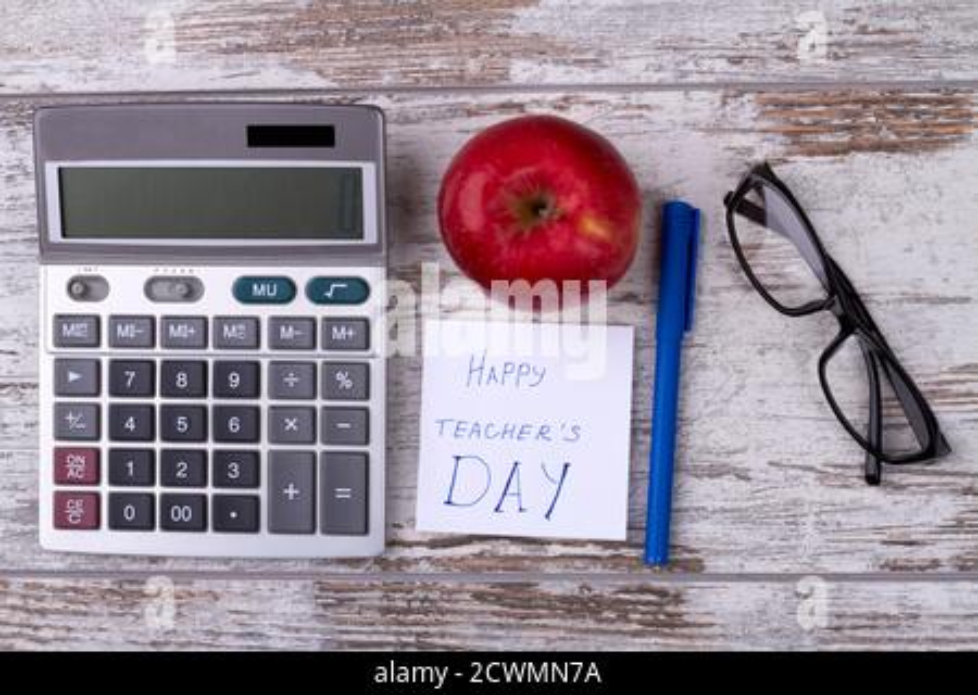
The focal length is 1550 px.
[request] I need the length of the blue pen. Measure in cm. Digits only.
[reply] 14.6
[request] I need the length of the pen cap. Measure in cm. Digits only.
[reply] 5.6
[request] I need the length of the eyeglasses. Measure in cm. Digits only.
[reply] 13.7
